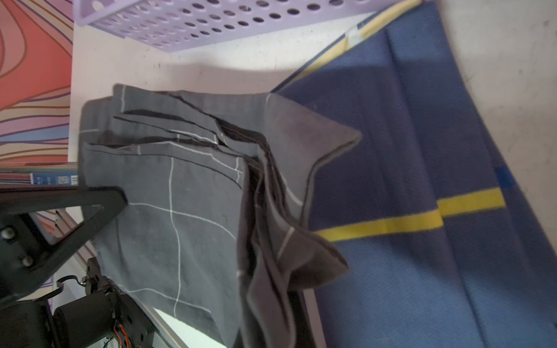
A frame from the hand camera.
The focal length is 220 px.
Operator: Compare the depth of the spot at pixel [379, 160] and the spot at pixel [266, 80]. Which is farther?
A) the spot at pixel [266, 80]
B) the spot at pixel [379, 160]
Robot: A
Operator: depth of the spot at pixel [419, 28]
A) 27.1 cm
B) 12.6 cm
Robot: B
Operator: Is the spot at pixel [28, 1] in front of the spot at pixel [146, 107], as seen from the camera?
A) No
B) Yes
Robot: A
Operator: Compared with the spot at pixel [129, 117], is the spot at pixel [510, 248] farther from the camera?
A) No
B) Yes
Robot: A
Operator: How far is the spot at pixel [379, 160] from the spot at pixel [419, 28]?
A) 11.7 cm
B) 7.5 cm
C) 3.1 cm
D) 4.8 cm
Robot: B
